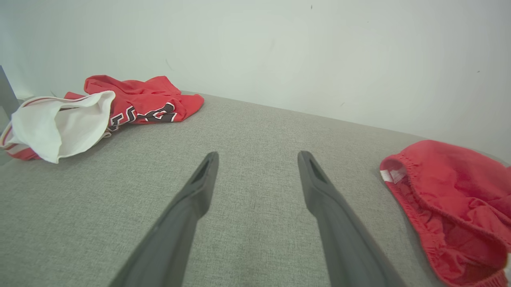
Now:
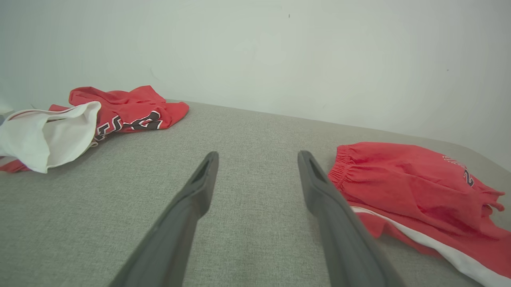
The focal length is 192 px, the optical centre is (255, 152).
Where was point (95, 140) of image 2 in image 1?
[108, 130]
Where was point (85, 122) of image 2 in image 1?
[99, 111]
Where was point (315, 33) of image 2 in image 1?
[340, 26]
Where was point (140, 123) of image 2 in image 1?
[154, 115]
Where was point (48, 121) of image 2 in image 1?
[61, 109]
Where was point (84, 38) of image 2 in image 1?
[101, 25]
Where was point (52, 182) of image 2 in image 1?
[63, 172]
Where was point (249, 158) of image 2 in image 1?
[265, 157]
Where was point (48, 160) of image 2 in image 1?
[60, 149]
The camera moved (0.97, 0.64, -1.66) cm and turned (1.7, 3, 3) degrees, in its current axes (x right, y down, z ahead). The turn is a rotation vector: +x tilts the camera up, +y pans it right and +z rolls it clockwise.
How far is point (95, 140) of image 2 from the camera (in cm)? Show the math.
Same point in image 1: (108, 130)
Lens distortion: too large to triangulate
Estimated depth ≈ 28.3 cm
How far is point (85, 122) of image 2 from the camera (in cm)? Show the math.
Same point in image 1: (99, 111)
Lens distortion: too large to triangulate
Estimated depth ≈ 26.9 cm
